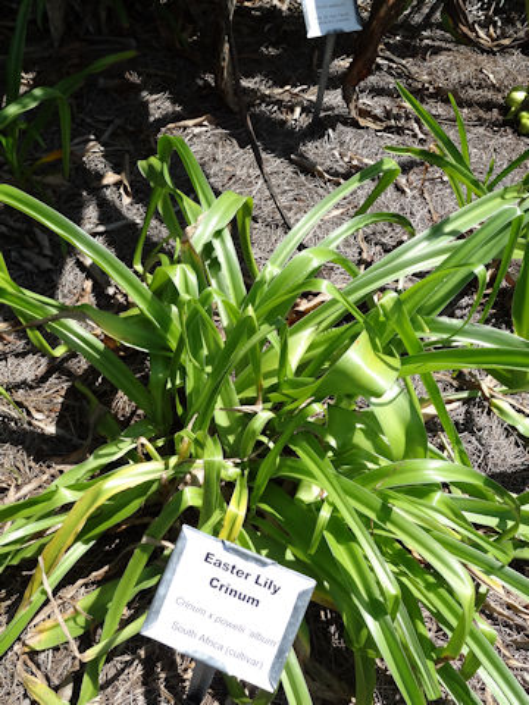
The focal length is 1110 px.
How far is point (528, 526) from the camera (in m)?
1.342
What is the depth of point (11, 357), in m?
1.562
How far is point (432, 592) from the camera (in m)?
1.274
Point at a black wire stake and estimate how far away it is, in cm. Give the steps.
Pixel: (324, 74)
Opposite edges: (313, 124), (331, 34)
Size in the image = √((331 - 313)² + (124 - 34)²) = 92 px
Physical size ≈ 14.7 cm
Depth = focal length × physical size / size in the image = 1110 × 14.7 / 92 = 177.4 cm
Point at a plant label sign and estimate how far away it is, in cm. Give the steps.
Pixel: (228, 608)
Opposite edges: (163, 573), (291, 642)
Size in the image = √((291 - 163)² + (642 - 573)²) = 145 px
Physical size ≈ 14.9 cm
Depth = focal length × physical size / size in the image = 1110 × 14.9 / 145 = 114.1 cm
